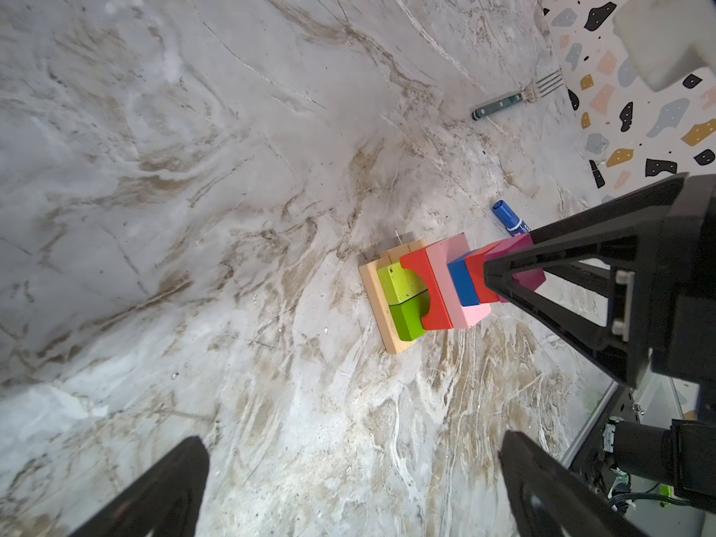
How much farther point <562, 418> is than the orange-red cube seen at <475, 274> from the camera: 188 mm.
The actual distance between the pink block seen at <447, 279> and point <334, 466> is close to 154 mm.
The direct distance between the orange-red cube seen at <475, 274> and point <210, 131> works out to 204 mm.
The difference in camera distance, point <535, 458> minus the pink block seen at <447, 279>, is -135 mm.
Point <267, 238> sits 225 mm from the camera.
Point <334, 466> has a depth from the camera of 221 mm.
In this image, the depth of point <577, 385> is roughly 415 mm.
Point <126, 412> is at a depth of 166 mm.
